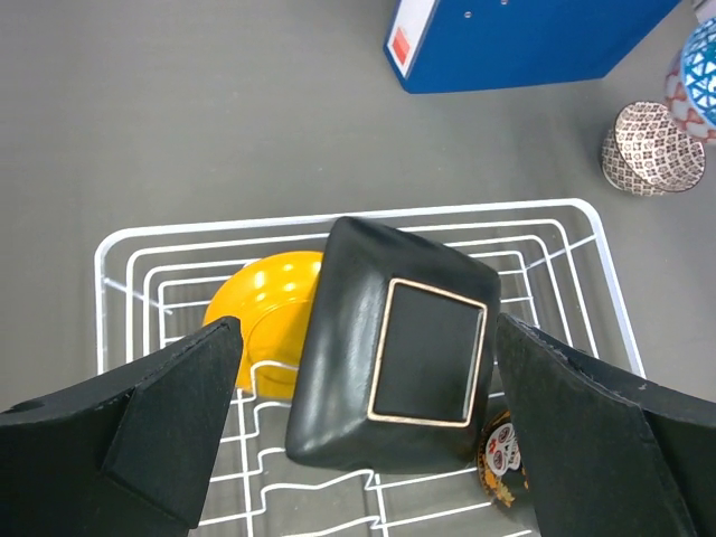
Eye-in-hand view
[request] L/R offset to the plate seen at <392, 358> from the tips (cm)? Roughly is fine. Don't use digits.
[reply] Right by two centimetres.
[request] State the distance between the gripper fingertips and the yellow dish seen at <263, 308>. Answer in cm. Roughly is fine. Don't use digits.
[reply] Nineteen centimetres.
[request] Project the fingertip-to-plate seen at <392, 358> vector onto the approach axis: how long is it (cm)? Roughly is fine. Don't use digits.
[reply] Seven centimetres.
